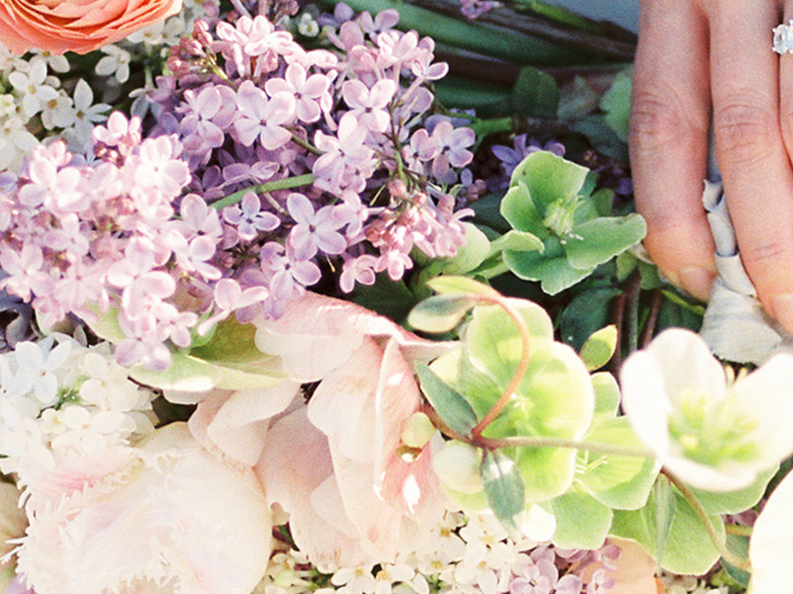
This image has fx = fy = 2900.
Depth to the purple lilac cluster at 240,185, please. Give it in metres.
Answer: Approx. 0.65 metres.
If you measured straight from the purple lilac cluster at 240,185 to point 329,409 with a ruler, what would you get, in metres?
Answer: Approx. 0.06 metres.
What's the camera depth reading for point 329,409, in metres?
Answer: Approx. 0.63 metres.
